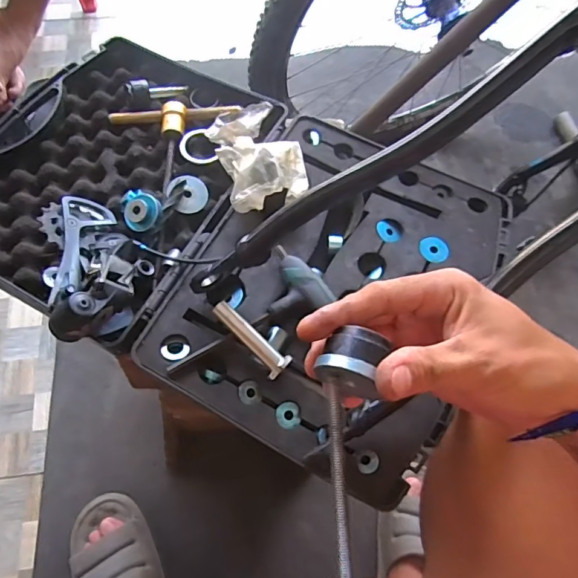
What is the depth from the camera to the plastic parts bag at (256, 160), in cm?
48.4
